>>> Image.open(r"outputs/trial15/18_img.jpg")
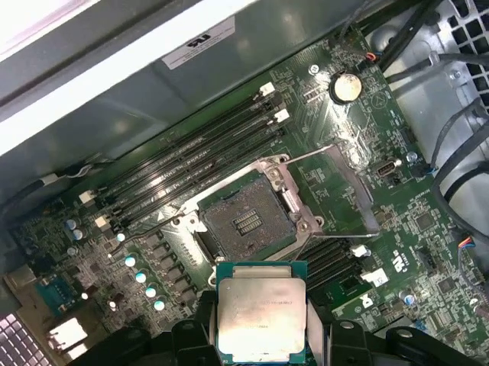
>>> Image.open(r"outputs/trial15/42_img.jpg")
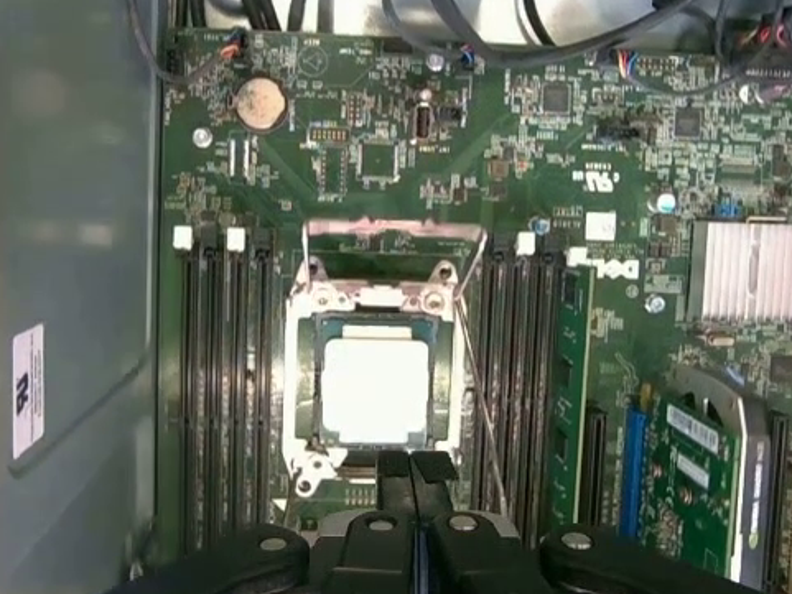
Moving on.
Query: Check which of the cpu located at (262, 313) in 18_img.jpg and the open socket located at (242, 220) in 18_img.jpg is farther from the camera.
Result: The open socket is further away.
